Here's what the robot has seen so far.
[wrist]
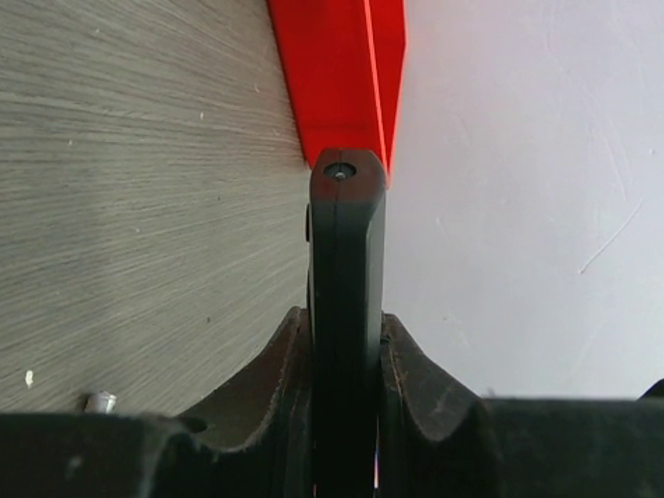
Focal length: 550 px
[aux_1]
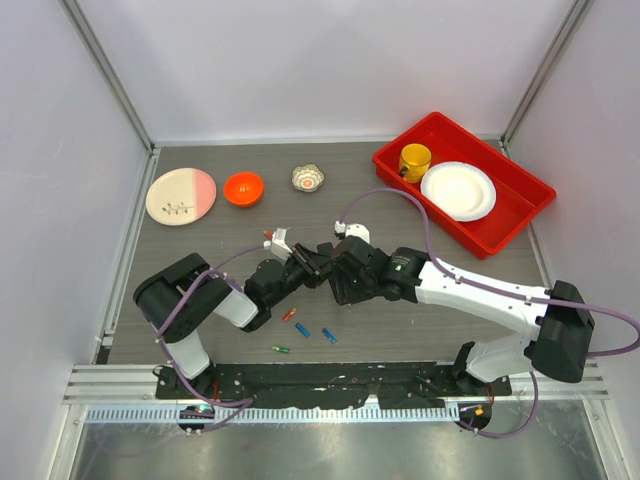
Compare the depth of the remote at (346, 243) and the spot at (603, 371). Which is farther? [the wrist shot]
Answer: The spot at (603, 371)
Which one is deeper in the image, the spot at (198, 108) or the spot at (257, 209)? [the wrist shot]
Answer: The spot at (257, 209)
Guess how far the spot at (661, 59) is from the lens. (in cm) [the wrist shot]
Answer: 62.5 cm
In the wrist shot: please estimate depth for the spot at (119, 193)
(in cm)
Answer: 23.2 cm
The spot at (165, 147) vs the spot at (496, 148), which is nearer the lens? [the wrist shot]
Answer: The spot at (165, 147)
